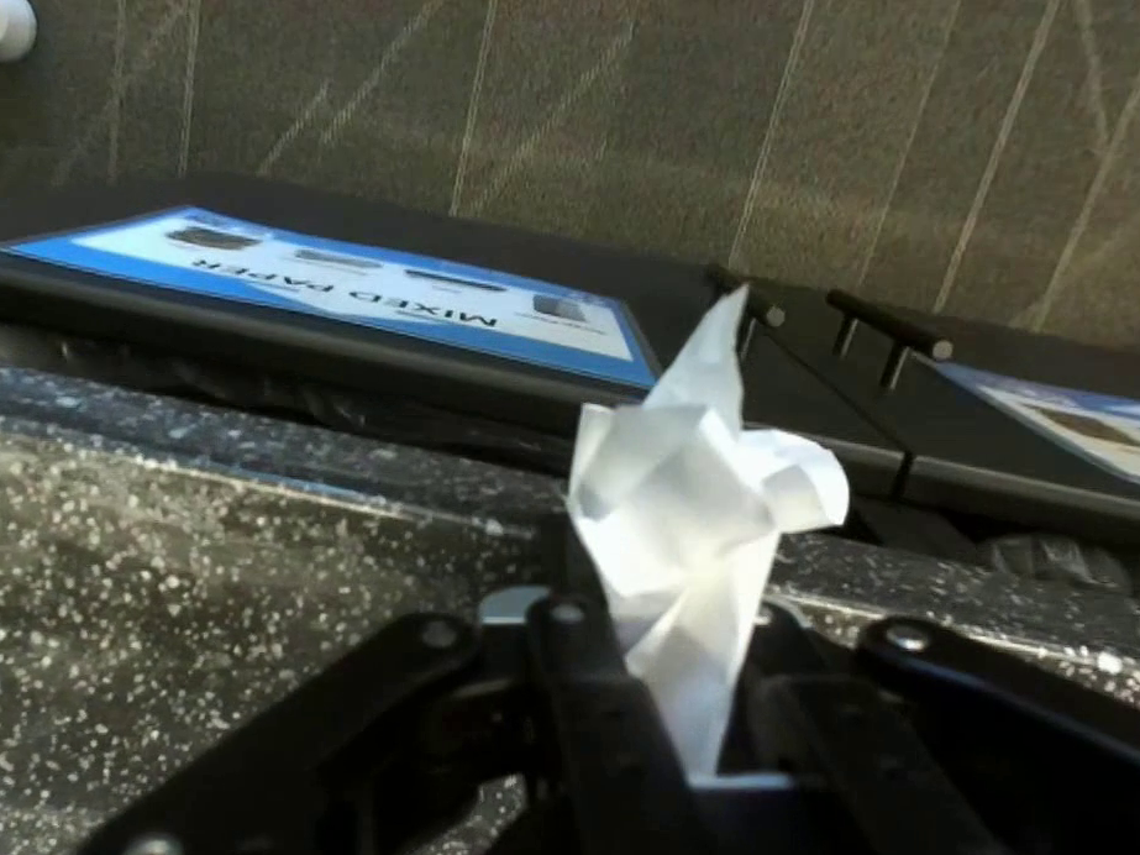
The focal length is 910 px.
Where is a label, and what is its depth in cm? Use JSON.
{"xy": [198, 251], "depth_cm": 46.1}
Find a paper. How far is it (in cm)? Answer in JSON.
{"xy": [692, 489], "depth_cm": 13.8}
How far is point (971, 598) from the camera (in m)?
0.19
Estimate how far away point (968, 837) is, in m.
0.08
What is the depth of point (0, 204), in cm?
47.0
